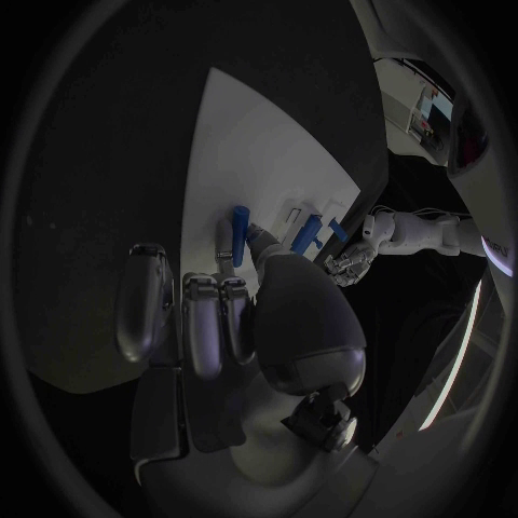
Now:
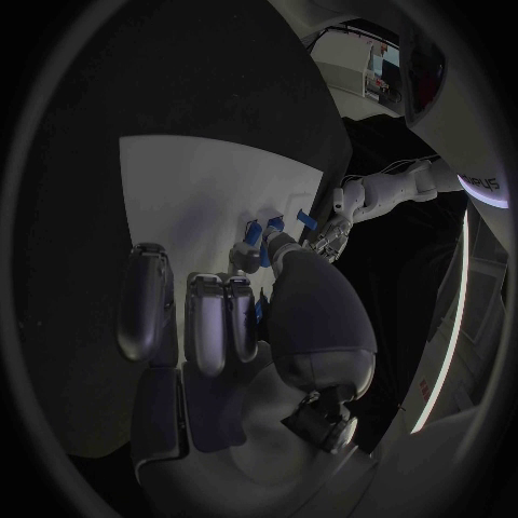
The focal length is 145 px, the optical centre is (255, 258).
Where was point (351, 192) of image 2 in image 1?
[381, 222]
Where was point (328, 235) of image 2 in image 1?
[352, 257]
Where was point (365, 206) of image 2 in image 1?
[392, 241]
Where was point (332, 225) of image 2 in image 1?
[358, 248]
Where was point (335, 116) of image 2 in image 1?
[382, 141]
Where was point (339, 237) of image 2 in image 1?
[362, 263]
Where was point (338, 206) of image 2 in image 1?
[367, 232]
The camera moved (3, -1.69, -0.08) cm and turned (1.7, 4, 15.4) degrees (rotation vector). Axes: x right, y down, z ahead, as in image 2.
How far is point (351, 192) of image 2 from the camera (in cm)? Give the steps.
Same point in image 1: (381, 222)
Lens distortion: too large to triangulate
Depth by eye ≈ 36.4 cm
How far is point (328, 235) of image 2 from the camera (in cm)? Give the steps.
Same point in image 1: (352, 257)
Lens distortion: too large to triangulate
Depth by eye ≈ 39.1 cm
